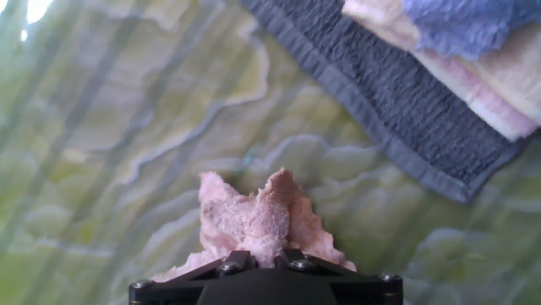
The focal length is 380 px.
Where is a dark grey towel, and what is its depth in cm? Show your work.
Location: (436, 140)
Opposite edges: (352, 114), (400, 50)
Apparent size = sqrt((400 - 352)**2 + (114 - 50)**2) = 80 px
Physical size ~ 5.0 cm
Distance from the camera = focal length * physical size / apparent size = 380 * 5.0 / 80 = 23.8 cm
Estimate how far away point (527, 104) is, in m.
0.221
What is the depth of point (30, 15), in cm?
27.1
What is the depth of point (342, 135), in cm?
26.4
